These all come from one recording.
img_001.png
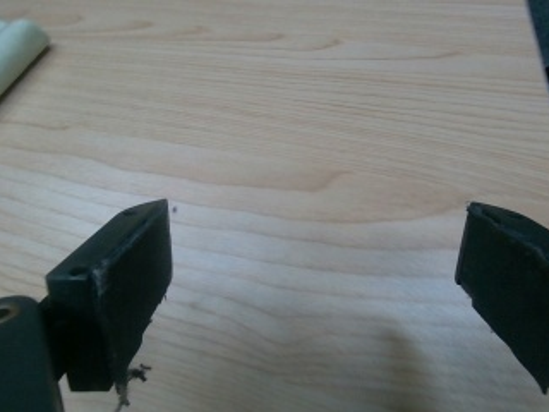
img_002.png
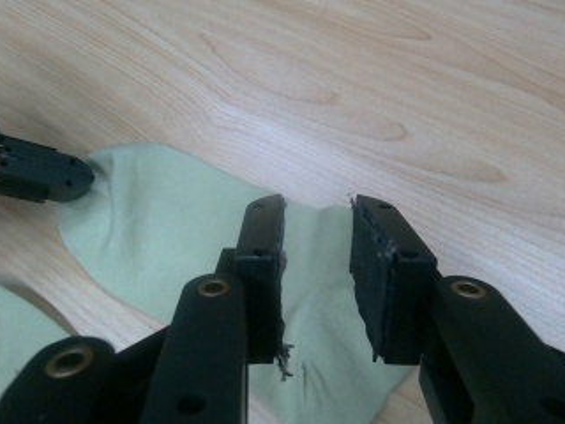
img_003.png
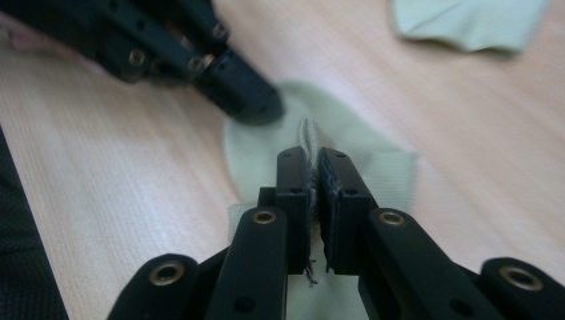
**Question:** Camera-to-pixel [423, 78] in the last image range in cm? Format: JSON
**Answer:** {"value_cm": 17.3}

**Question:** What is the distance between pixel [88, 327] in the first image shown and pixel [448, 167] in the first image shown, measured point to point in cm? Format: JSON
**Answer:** {"value_cm": 14.6}

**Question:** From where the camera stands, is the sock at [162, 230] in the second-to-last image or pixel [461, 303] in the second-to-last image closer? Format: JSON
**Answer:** {"value": "pixel [461, 303] in the second-to-last image"}

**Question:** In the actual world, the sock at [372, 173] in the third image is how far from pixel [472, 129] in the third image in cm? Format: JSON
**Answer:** {"value_cm": 7.1}

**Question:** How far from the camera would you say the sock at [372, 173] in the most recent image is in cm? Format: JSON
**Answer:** {"value_cm": 13.6}

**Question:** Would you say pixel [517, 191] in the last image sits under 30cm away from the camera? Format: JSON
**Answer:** {"value": true}

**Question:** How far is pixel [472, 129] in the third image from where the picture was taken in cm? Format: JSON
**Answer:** {"value_cm": 15.9}

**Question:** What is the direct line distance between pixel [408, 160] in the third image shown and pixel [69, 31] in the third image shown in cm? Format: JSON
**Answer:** {"value_cm": 15.7}

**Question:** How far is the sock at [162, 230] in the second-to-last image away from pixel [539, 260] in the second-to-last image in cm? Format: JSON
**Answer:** {"value_cm": 17.5}

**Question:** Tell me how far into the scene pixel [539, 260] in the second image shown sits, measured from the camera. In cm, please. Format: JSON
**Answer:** {"value_cm": 16.9}

